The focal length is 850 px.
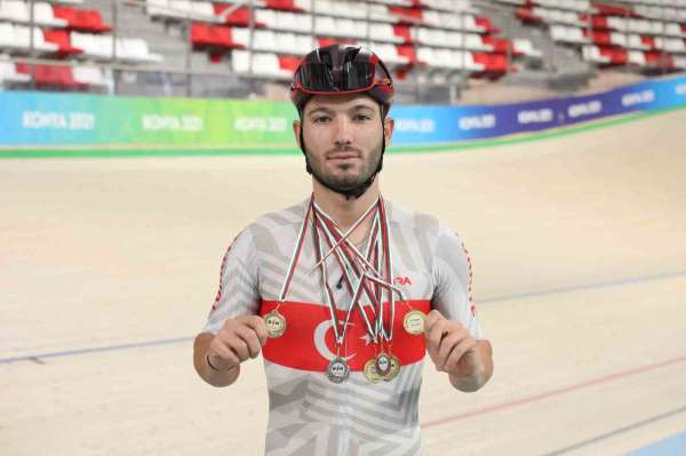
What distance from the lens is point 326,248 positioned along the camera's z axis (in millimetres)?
1467

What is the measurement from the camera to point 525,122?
13.8 meters

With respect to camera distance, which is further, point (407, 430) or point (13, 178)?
point (13, 178)

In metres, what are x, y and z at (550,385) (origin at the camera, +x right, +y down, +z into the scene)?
(0.92, 0.70, 3.75)

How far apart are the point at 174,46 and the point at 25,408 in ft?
26.2

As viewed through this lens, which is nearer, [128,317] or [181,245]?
[128,317]

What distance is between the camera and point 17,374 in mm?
3535

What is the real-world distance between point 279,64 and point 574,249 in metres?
6.00

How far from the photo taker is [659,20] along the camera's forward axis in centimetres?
1955

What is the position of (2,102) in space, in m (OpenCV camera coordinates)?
(-3.39, -1.25, 8.45)

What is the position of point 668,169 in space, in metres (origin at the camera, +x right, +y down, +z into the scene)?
(4.26, -0.76, 11.09)

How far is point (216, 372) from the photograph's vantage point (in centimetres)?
139

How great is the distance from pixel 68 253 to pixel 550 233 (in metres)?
4.37

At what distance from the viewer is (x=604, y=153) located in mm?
12211

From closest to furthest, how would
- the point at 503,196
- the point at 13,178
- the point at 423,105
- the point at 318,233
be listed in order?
the point at 318,233
the point at 13,178
the point at 503,196
the point at 423,105

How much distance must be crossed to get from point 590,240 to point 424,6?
942 cm

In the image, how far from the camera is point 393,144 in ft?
37.7

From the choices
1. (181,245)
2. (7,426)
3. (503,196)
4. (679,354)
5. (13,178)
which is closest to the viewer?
(7,426)

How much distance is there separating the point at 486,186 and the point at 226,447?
7293 mm

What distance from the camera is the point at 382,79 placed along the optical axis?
1.44 metres

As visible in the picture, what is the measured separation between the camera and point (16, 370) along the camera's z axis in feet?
11.7

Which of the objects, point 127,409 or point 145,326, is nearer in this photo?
point 127,409

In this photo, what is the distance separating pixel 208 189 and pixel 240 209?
2.72 feet
